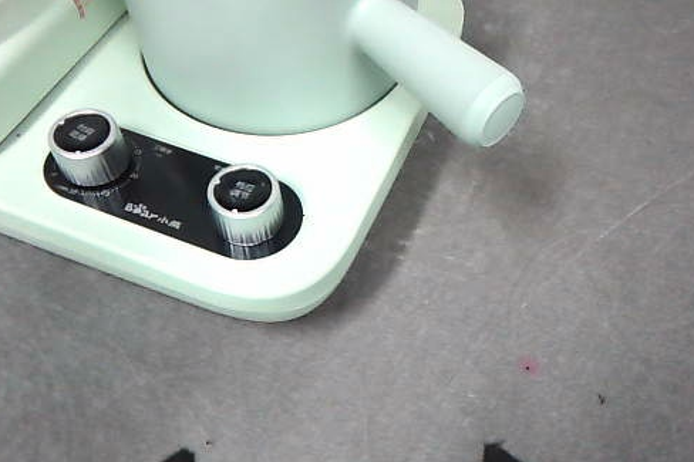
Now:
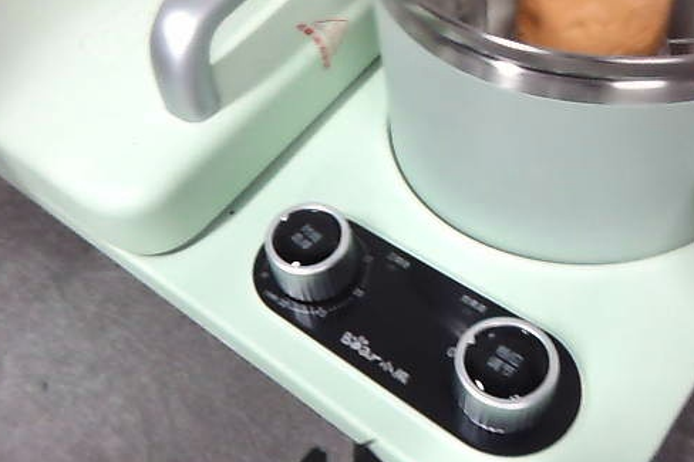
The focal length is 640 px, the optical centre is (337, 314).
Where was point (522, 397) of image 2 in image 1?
[257, 208]
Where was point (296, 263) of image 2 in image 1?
[77, 151]
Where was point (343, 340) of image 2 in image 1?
[126, 208]
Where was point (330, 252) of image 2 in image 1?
[103, 139]
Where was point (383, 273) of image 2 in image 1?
[152, 160]
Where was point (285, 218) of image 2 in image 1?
[62, 122]
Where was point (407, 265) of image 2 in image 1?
[169, 151]
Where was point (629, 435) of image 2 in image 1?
[336, 230]
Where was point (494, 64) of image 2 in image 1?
out of view
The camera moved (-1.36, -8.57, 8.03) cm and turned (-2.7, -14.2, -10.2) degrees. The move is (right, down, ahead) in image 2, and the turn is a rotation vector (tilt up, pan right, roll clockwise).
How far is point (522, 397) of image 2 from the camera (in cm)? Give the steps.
Same point in image 1: (257, 208)
Lens distortion: small
Without the rotation = (257, 208) rotated by (2.7, 14.2, 10.2) degrees = (439, 178)
Shift in y = 178 − 397 = -219 px
Pixels from centre = 178 − 314 = -136 px
Depth = (focal length × move down − pixels from centre × move ahead) ÷ shift = (640 × (-8.57) − (-136) × 8.03) ÷ (-219) = (-5484.8 − (-1092.08)) ÷ (-219) = -4392.72 ÷ (-219) = 20.1 cm
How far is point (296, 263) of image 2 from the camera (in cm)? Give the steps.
Same point in image 1: (77, 151)
Lens distortion: small
Without the rotation = (77, 151) rotated by (2.7, 14.2, 10.2) degrees = (278, 101)
Shift in y = 101 − 263 = -162 px
Pixels from centre = 101 − 314 = -213 px
Depth = (focal length × move down − pixels from centre × move ahead) ÷ shift = (640 × (-8.57) − (-213) × 8.03) ÷ (-162) = (-5484.8 − (-1710.39)) ÷ (-162) = -3774.41 ÷ (-162) = 23.3 cm
